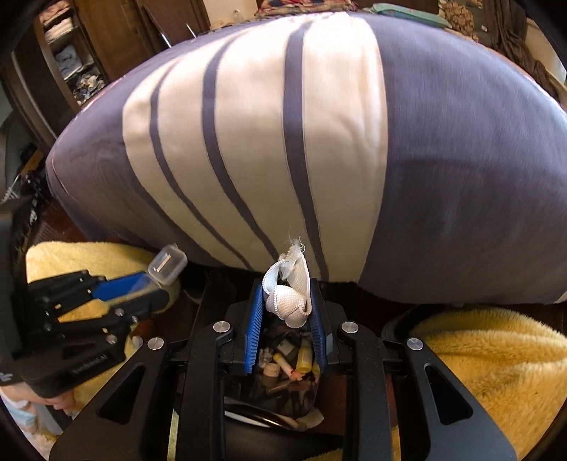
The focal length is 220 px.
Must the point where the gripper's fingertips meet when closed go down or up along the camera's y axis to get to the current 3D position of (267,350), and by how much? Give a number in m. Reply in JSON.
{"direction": "down", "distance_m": 0.220}

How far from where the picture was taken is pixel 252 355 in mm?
71

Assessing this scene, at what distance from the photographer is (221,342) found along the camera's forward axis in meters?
0.070

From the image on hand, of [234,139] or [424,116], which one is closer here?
[424,116]

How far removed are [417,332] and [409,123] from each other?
32.4 centimetres

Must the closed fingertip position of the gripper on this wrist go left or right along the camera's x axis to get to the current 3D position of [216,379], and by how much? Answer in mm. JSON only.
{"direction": "left", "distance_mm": 20}

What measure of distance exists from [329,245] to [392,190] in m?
0.085

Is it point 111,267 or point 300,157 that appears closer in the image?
point 300,157

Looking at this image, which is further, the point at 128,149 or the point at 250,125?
the point at 128,149

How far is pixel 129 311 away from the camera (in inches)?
4.85

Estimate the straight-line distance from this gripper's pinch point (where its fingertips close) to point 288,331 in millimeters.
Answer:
368

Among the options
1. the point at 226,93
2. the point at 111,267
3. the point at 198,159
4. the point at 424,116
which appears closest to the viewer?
the point at 424,116

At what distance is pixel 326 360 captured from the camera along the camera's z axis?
63 mm

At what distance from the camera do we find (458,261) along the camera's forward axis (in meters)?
0.129

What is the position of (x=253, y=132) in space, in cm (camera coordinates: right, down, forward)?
(-1.6, -5.4, 10.9)

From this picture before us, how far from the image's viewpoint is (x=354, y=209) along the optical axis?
127 millimetres

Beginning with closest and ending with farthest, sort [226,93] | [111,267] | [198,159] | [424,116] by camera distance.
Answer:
1. [424,116]
2. [226,93]
3. [198,159]
4. [111,267]

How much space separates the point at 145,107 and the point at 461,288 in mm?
331

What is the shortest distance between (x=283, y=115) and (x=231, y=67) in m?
0.050

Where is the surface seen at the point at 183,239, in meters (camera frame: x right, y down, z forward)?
(-0.129, 0.007, 0.264)

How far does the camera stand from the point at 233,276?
1.114 ft

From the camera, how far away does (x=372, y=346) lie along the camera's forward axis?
0.062 meters

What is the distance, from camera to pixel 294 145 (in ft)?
0.345

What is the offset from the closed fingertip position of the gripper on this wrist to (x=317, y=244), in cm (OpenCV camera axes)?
(2.9, -2.7, 5.7)

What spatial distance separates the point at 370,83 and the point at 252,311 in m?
0.120

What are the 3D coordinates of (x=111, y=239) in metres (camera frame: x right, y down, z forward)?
(-0.370, 0.013, 0.367)

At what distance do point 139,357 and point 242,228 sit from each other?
0.150m
